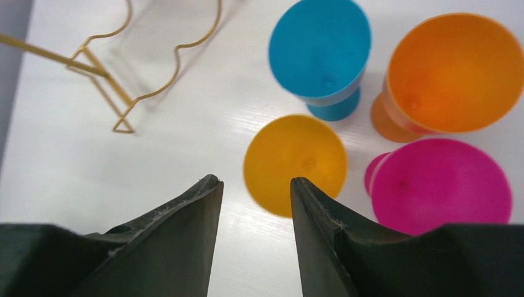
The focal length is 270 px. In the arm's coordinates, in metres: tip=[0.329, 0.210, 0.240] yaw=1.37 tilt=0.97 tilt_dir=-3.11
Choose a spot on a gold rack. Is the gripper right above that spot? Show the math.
Gold rack: pixel (91, 71)
Going straight down, the gripper lands at: (311, 170)
Gap right in the picture ≈ -0.325 m
Gap up in the picture ≈ 0.147 m
Picture right, in the arm's axes = (cos(yaw), sin(yaw)) = (cos(1.37), sin(1.37)) = (0.199, 0.980)
Picture up, in the arm's axes = (-sin(yaw), cos(yaw)) = (-0.980, 0.199)
Move = gap right × picture right + gap up × picture up = -0.325 × (0.199, 0.980) + 0.147 × (-0.980, 0.199) = (-0.209, -0.289) m
Target = tip + move = (0.329, 0.210) + (-0.209, -0.289) = (0.120, -0.079) m
Distance to move = √((-0.209)² + (-0.289)²) = 0.357 m
Lined up (within 0.02 m)? 0.357 ≥ 0.02, so no
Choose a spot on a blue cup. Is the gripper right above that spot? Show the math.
Blue cup: pixel (321, 36)
Going straight down, the gripper lands at: (311, 170)
Gap right in the picture ≈ 0.026 m
Gap up in the picture ≈ 0.127 m
Picture right, in the arm's axes = (cos(yaw), sin(yaw)) = (cos(1.37), sin(1.37)) = (0.199, 0.980)
Picture up, in the arm's axes = (-sin(yaw), cos(yaw)) = (-0.980, 0.199)
Move = gap right × picture right + gap up × picture up = 0.026 × (0.199, 0.980) + 0.127 × (-0.980, 0.199) = (-0.119, 0.051) m
Target = tip + move = (0.329, 0.210) + (-0.119, 0.051) = (0.210, 0.261) m
Distance to move = √((-0.119)² + 0.051²) = 0.129 m
Lined up (within 0.02 m)? 0.129 ≥ 0.02, so no
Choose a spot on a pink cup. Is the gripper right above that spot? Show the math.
Pink cup: pixel (437, 184)
Going straight down, the gripper lands at: (311, 170)
Gap right in the picture ≈ 0.131 m
Gap up in the picture ≈ -0.010 m
Picture right, in the arm's axes = (cos(yaw), sin(yaw)) = (cos(1.37), sin(1.37)) = (0.199, 0.980)
Picture up, in the arm's axes = (-sin(yaw), cos(yaw)) = (-0.980, 0.199)
Move = gap right × picture right + gap up × picture up = 0.131 × (0.199, 0.980) + (-0.010) × (-0.980, 0.199) = (0.036, 0.126) m
Target = tip + move = (0.329, 0.210) + (0.036, 0.126) = (0.365, 0.336) m
Distance to move = √(0.036² + 0.126²) = 0.131 m
Lined up (within 0.02 m)? 0.131 ≥ 0.02, so no
